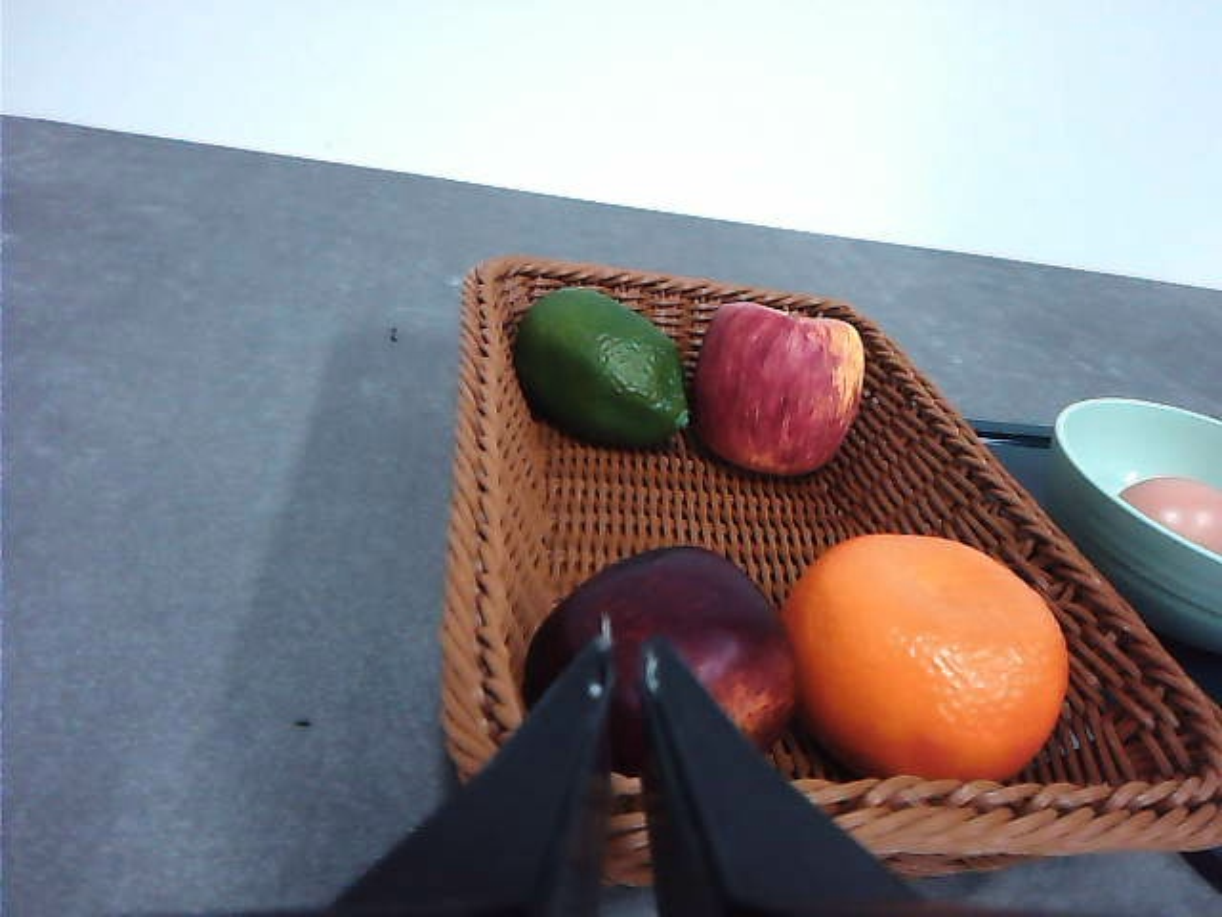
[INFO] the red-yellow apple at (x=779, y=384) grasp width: 6.9 cm
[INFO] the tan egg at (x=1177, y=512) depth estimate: 38.8 cm
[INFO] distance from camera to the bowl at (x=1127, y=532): 31.8 cm
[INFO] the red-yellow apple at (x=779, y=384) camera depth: 34.0 cm
